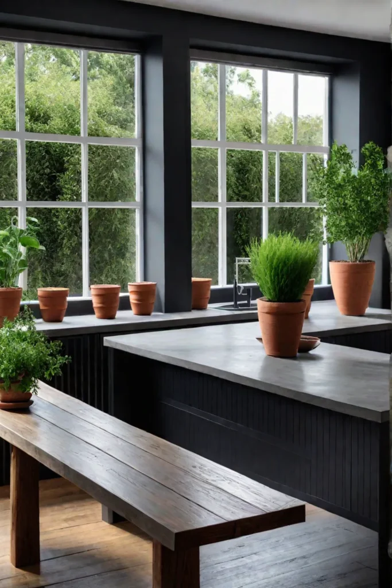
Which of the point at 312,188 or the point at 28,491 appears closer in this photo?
the point at 28,491

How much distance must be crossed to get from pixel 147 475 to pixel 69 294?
295 centimetres

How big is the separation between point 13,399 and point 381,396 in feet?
5.12

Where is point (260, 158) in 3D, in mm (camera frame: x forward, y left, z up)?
(5840, -515, 1078)

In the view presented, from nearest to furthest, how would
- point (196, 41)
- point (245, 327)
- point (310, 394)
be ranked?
point (310, 394) → point (245, 327) → point (196, 41)

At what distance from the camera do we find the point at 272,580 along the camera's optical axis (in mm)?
3084

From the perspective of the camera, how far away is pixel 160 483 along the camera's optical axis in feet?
7.24

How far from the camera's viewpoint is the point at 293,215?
19.9ft

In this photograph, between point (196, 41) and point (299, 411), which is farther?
point (196, 41)

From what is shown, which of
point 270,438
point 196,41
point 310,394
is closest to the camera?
point 310,394

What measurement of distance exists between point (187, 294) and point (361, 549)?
2322 millimetres

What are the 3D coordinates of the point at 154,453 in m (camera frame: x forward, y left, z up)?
(2.52, 0.14, -0.55)

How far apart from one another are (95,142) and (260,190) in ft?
4.80

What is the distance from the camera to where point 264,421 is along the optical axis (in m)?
3.13

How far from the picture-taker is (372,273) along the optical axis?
5.38m

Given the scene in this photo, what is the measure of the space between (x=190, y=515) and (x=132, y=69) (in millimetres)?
3977

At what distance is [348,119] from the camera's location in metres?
6.09

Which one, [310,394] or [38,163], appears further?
[38,163]

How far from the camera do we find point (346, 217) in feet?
17.4

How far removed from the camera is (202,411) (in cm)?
356

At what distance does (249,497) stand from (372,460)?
0.64 m

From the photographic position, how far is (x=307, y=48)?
5699 millimetres

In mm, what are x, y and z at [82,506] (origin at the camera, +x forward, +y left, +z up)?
(3969, 610, -1147)
